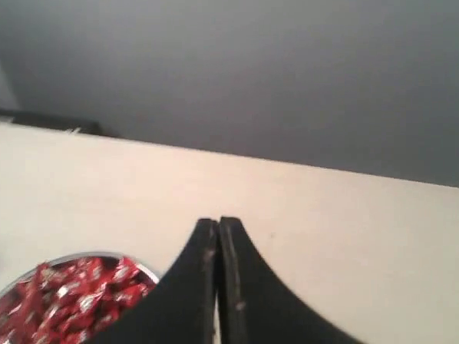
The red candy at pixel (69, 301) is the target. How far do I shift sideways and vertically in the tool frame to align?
17.5 centimetres to the left, 26.0 centimetres down.
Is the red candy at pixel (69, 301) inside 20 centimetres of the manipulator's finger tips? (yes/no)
No.
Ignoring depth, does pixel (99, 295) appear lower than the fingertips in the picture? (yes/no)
Yes.
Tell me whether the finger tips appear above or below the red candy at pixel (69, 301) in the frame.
Above.
